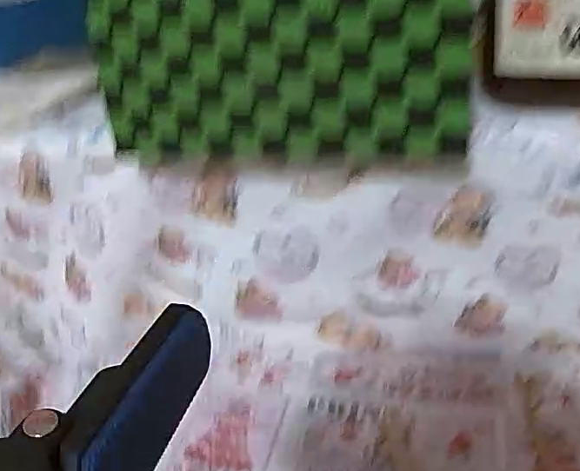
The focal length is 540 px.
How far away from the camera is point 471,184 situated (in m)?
0.25

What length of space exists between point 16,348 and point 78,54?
0.851 ft

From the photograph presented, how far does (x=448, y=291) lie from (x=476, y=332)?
1.45 inches

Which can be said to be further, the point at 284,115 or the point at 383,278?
the point at 383,278

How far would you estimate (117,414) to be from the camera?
0.08m

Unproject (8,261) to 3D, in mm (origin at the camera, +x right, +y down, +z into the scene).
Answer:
(-219, 27, 370)

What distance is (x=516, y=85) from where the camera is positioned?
0.817 feet

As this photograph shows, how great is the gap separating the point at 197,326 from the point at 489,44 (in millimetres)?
214

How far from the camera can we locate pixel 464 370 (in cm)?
30.1

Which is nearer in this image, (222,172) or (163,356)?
(163,356)

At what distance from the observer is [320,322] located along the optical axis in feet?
1.06

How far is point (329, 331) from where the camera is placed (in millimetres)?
326

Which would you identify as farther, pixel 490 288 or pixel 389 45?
pixel 490 288

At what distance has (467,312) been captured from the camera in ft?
0.98

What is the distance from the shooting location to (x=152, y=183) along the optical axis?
0.29 metres

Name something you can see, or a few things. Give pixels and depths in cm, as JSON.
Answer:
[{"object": "green box", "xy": [282, 11], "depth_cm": 20.1}]

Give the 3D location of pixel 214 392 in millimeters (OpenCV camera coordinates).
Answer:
(-49, 95, 315)

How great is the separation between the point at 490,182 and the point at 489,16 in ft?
0.28
